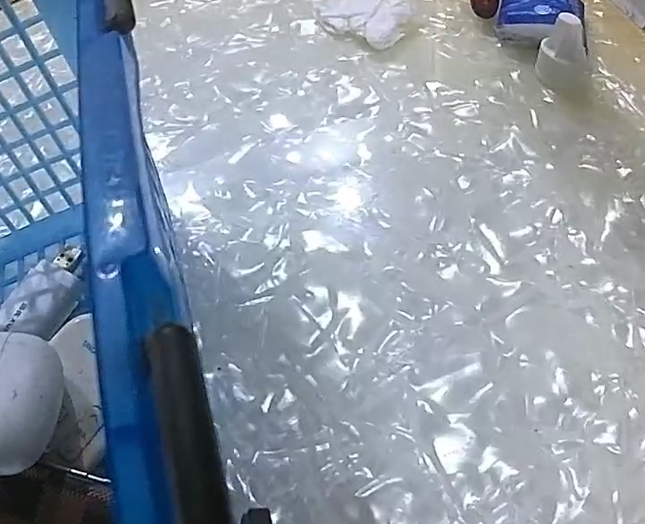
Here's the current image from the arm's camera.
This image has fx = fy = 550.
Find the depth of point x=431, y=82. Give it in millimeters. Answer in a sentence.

Looking through the camera, point x=431, y=82 is about 284 millimeters away.

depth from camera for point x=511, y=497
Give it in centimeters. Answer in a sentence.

Looking through the camera, point x=511, y=497 is about 17.1 centimeters away.

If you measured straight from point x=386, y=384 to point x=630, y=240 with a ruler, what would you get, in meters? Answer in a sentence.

Point x=630, y=240 lies at a distance from point x=386, y=384 of about 0.134 meters.

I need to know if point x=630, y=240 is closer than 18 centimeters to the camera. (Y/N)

N.

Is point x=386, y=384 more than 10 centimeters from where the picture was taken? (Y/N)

Y.

